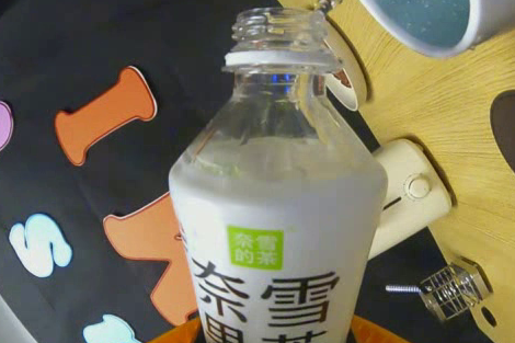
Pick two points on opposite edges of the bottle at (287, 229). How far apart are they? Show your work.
Actual span ≈ 5.1 cm
Opposite edges: (186, 249), (380, 211)
Span in pixels = sqrt((380 - 186)^2 + (249 - 211)^2) = 198 px
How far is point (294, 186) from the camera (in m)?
0.08
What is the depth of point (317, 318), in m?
0.09
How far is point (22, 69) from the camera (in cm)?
81.7
